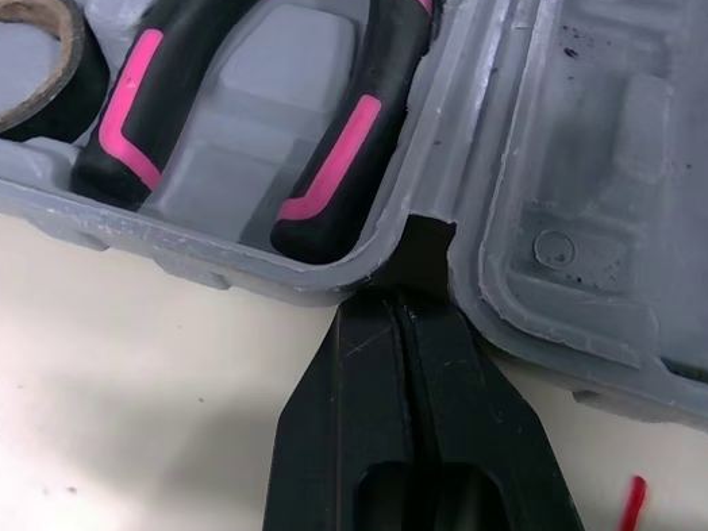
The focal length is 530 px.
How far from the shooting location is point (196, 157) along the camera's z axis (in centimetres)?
10.5

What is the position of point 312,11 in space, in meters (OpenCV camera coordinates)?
(-0.009, -0.055, 0.115)

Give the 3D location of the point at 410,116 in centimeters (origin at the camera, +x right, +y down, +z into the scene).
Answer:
(1.0, -2.6, 9.5)

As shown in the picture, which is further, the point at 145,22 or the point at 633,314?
the point at 145,22

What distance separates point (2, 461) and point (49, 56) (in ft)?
0.260

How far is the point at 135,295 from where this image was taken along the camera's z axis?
3.97 inches

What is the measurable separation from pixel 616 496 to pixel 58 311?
0.107 m

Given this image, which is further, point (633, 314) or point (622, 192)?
point (622, 192)

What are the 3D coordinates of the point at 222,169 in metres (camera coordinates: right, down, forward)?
(-0.026, -0.019, 0.104)

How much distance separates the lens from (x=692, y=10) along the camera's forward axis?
0.119 meters

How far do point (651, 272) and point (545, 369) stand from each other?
0.113 ft

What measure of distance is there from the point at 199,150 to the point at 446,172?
1.96 inches

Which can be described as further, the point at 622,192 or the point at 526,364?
the point at 622,192

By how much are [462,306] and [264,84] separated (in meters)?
0.063

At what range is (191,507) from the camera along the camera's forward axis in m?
0.091

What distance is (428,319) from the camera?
3.11 inches

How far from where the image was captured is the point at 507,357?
0.081 meters

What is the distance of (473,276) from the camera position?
3.18 inches

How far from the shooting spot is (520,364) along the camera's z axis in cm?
8.2

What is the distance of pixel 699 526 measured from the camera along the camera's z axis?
0.092m
